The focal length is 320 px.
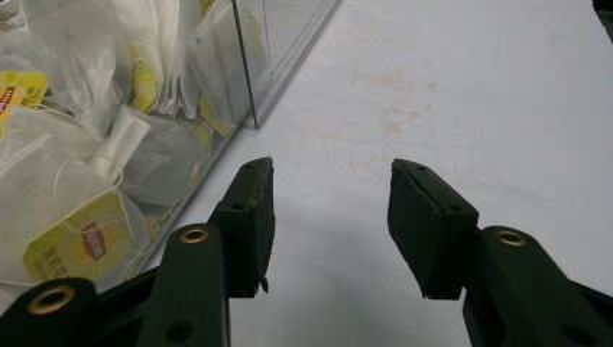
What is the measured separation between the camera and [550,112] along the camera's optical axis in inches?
7.40

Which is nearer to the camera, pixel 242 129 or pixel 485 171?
pixel 485 171

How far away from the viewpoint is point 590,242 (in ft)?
0.447

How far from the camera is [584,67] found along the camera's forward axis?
21.5cm

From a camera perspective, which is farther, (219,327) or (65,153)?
(65,153)

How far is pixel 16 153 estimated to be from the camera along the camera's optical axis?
8.6 cm

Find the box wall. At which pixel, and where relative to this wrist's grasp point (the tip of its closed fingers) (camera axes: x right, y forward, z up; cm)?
(246,65), offset (-3.7, 3.6, 5.7)

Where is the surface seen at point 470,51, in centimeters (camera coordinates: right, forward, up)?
(12.1, 23.0, 9.0)

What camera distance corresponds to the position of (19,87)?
11.4cm

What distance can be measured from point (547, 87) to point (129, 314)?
25.1cm

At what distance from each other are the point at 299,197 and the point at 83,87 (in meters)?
0.097

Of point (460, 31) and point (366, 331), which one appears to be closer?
point (366, 331)

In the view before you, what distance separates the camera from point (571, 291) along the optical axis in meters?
0.053

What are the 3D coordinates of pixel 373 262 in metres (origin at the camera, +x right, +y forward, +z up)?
(0.029, 0.133, -0.038)

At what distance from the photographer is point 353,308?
122 millimetres

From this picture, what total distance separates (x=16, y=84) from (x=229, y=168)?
0.089 metres

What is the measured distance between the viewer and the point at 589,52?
22.6 centimetres

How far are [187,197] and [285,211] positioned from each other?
0.046 meters
